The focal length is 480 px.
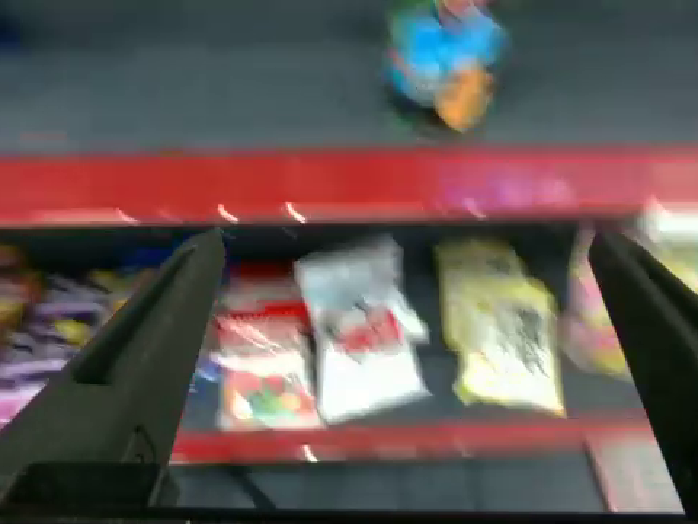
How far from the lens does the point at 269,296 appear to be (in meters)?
0.701

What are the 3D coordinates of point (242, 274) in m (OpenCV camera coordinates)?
(-0.165, 0.020, 0.754)

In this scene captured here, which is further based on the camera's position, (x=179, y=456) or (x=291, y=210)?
(x=179, y=456)

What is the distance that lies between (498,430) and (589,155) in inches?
16.60

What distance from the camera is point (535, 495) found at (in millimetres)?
893

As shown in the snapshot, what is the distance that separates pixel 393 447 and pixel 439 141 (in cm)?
44.1

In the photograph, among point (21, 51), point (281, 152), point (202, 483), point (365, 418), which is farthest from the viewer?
point (202, 483)

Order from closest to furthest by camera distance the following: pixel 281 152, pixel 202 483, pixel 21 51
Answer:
pixel 281 152 < pixel 21 51 < pixel 202 483

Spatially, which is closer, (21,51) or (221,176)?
(221,176)

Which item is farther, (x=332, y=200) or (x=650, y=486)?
(x=650, y=486)

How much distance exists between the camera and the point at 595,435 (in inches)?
24.25

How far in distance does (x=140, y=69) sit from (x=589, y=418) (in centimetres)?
62.8

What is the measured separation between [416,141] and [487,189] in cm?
5.5

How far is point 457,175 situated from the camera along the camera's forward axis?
294 mm

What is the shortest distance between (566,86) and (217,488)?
0.897 metres

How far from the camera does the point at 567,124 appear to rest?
11.71 inches

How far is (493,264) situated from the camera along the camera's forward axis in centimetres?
73.7

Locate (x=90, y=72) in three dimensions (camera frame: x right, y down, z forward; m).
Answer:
(-0.193, -0.143, 0.368)

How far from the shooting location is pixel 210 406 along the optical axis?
612 mm

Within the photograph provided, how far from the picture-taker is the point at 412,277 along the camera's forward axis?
2.438 feet

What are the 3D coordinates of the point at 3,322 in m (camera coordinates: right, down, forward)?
(-0.483, 0.085, 0.691)

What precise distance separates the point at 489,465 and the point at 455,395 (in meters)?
0.411

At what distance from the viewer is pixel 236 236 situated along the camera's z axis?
75.6cm
